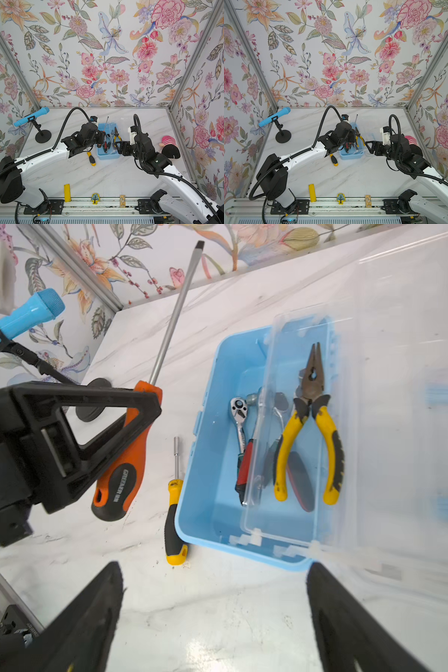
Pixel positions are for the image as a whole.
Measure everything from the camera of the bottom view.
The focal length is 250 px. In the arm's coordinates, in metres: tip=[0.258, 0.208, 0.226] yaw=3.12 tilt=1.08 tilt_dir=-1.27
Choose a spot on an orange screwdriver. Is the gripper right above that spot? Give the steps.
Orange screwdriver: at (131, 449)
Going straight down, the gripper lands at: (314, 585)
Offset right in the image ≈ -0.075 m
Offset up in the image ≈ 0.078 m
Image right, in the arm's axes = (cos(yaw), sin(yaw)) = (cos(3.12), sin(3.12)) = (-1.000, 0.022)
Image up, in the arm's axes = (-sin(yaw), cos(yaw)) = (-0.022, -1.000)
Move = offset right × image right + offset up × image up = -0.075 × (-1.000, 0.022) + 0.078 × (-0.022, -1.000) = (0.073, -0.080) m
Target = tip + move = (0.258, 0.208) + (0.073, -0.080) = (0.331, 0.128) m
Length of the move = √(0.073² + (-0.080)²) = 0.108 m
Lined up (within 0.02 m)? 0.108 ≥ 0.02, so no
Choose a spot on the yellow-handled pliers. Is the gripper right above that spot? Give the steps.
Yellow-handled pliers: at (326, 429)
Going straight down, the gripper lands at: (314, 585)
Offset right in the image ≈ 0.049 m
Offset up in the image ≈ 0.113 m
Image right, in the arm's axes = (cos(yaw), sin(yaw)) = (cos(3.12), sin(3.12)) = (-1.000, 0.022)
Image up, in the arm's axes = (-sin(yaw), cos(yaw)) = (-0.022, -1.000)
Move = offset right × image right + offset up × image up = 0.049 × (-1.000, 0.022) + 0.113 × (-0.022, -1.000) = (-0.051, -0.112) m
Target = tip + move = (0.258, 0.208) + (-0.051, -0.112) = (0.207, 0.096) m
Length of the move = √((-0.051)² + (-0.112)²) = 0.123 m
Lined up (within 0.02 m)? 0.123 ≥ 0.02, so no
